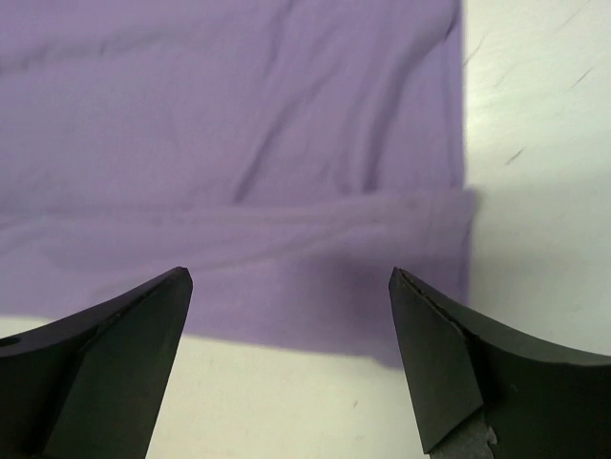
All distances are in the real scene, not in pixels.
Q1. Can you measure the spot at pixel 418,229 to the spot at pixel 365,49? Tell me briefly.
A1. They're about 0.11 meters apart.

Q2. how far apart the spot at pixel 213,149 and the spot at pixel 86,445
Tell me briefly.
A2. Around 0.21 meters, point to point.

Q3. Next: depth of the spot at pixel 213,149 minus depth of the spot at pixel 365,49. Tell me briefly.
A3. About 0.04 meters further away.

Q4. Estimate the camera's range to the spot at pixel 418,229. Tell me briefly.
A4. Around 0.23 meters.

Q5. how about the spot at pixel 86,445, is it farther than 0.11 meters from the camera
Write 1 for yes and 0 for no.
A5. 0

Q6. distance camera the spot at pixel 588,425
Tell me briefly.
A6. Estimated at 0.05 meters.

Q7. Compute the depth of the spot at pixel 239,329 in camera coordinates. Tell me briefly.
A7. I'd say 0.28 meters.

